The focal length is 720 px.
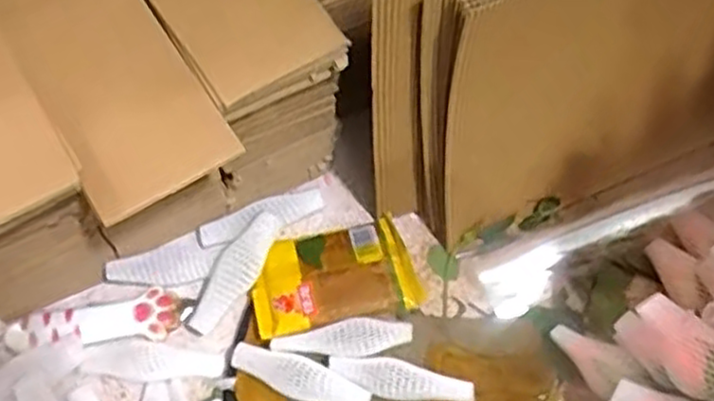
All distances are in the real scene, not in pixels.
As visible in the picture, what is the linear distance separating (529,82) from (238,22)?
0.22m

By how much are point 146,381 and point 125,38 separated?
0.22m

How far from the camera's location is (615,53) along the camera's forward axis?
46.2 centimetres

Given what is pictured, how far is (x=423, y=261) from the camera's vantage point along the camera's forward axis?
0.52m

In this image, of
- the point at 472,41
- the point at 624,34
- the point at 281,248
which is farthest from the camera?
the point at 281,248

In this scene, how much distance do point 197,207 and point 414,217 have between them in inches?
6.22

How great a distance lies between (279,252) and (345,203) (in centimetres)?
7.2

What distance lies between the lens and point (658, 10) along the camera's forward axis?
45.2 centimetres

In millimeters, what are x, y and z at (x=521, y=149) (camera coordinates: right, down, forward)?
(111, -34, 487)

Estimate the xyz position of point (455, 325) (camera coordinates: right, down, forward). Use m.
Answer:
(0.067, 0.086, 0.495)

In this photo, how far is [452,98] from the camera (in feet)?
1.36

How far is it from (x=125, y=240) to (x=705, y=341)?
361 mm

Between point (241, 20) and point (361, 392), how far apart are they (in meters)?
0.28

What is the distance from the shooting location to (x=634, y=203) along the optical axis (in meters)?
0.53

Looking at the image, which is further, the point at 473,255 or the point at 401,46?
the point at 473,255

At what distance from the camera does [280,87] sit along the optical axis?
1.351ft

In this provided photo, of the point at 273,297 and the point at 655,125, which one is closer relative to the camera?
the point at 273,297

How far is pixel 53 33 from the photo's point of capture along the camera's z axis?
42.6 cm

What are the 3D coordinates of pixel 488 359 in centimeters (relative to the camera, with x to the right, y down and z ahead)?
(8.5, 10.4, 47.2)

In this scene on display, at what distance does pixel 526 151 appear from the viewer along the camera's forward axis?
490 millimetres

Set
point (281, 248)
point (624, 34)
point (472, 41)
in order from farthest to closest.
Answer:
point (281, 248) → point (624, 34) → point (472, 41)

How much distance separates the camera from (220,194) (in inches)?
19.57

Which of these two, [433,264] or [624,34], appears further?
[433,264]
